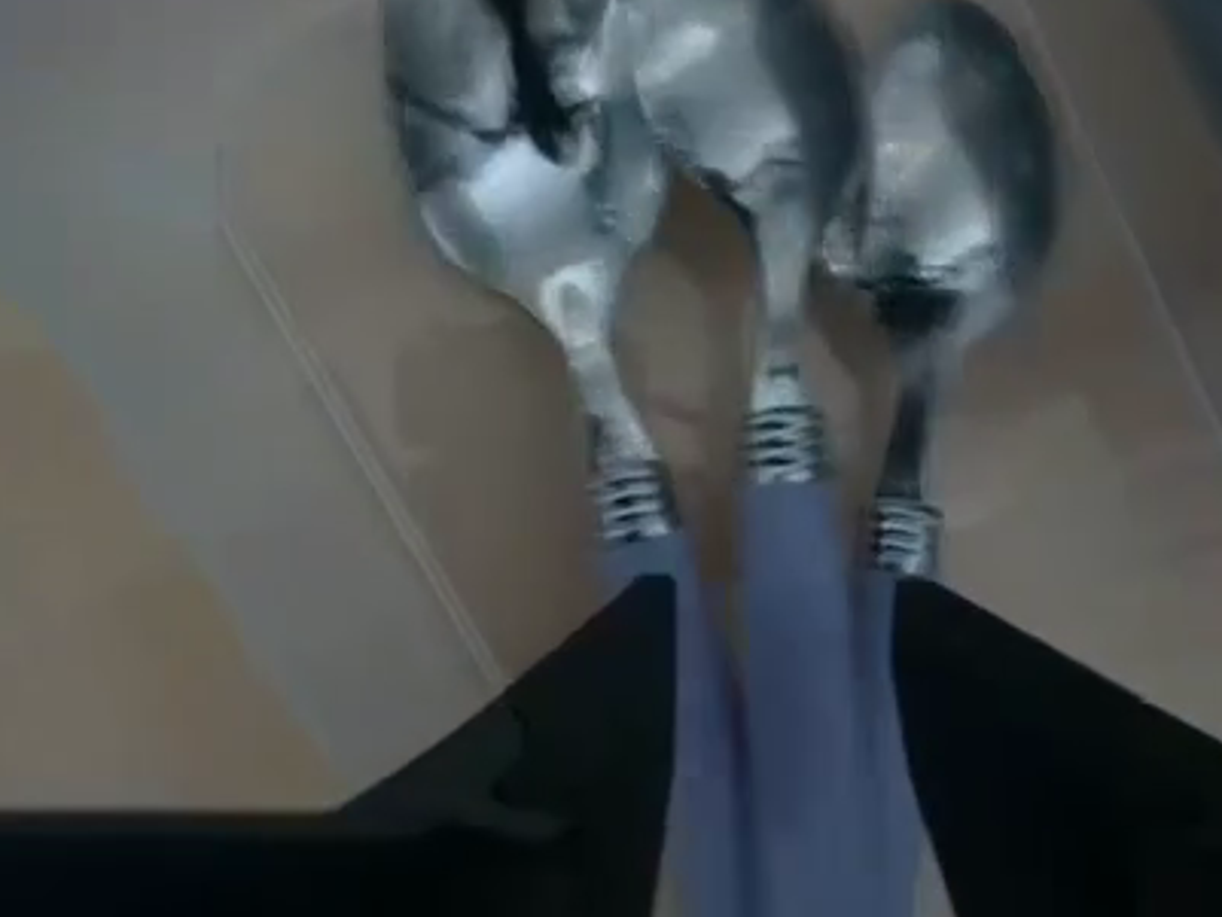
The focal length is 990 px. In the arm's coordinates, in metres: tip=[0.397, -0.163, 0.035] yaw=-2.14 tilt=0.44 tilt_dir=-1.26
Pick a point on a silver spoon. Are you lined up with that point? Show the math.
Silver spoon: pixel (534, 169)
Spot straight below the gripper: (762, 611)
Error right in the picture ≈ -0.026 m
Error up in the picture ≈ 0.052 m
Picture right, in the arm's axes = (cos(yaw), sin(yaw)) = (cos(-2.14), sin(-2.14)) = (-0.539, -0.842)
Picture up, in the arm's axes = (-sin(yaw), cos(yaw)) = (0.842, -0.539)
Move = error right × picture right + error up × picture up = -0.026 × (-0.539, -0.842) + 0.052 × (0.842, -0.539) = (0.058, -0.006) m
Goal = tip + move = (0.397, -0.163) + (0.058, -0.006) = (0.455, -0.169) m
Length of the move = √(0.058² + (-0.006)²) = 0.058 m
Lined up (within 0.02 m)? 0.058 ≥ 0.02, so no
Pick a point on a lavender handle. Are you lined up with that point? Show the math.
Lavender handle: pixel (711, 772)
Spot straight below the gripper: (762, 611)
Error right in the picture ≈ -0.005 m
Error up in the picture ≈ -0.021 m
Picture right, in the arm's axes = (cos(yaw), sin(yaw)) = (cos(-2.14), sin(-2.14)) = (-0.539, -0.842)
Picture up, in the arm's axes = (-sin(yaw), cos(yaw)) = (0.842, -0.539)
Move = error right × picture right + error up × picture up = -0.005 × (-0.539, -0.842) + (-0.021) × (0.842, -0.539) = (-0.015, 0.016) m
Goal = tip + move = (0.397, -0.163) + (-0.015, 0.016) = (0.382, -0.147) m
Length of the move = √((-0.015)² + 0.016²) = 0.022 m
Lined up (within 0.02 m)? 0.022 ≥ 0.02, so no
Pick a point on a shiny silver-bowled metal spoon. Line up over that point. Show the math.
Shiny silver-bowled metal spoon: pixel (955, 239)
Spot straight below the gripper: (762, 611)
Error right in the picture ≈ 0.027 m
Error up in the picture ≈ 0.047 m
Picture right, in the arm's axes = (cos(yaw), sin(yaw)) = (cos(-2.14), sin(-2.14)) = (-0.539, -0.842)
Picture up, in the arm's axes = (-sin(yaw), cos(yaw)) = (0.842, -0.539)
Move = error right × picture right + error up × picture up = 0.027 × (-0.539, -0.842) + 0.047 × (0.842, -0.539) = (0.025, -0.048) m
Goal = tip + move = (0.397, -0.163) + (0.025, -0.048) = (0.422, -0.211) m
Length of the move = √(0.025² + (-0.048)²) = 0.054 m
Lined up to begin with (within 0.02 m)? 0.054 ≥ 0.02, so no
